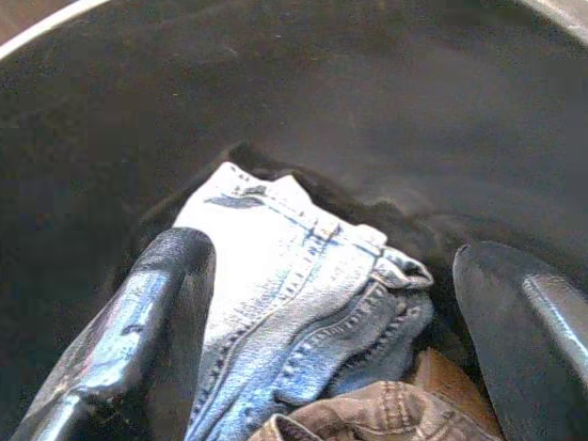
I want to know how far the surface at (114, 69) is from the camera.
9.2 inches
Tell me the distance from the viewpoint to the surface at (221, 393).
10.3 inches
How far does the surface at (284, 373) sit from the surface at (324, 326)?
1.6 inches
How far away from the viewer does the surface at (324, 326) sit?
11.1 inches
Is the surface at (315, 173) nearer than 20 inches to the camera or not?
yes
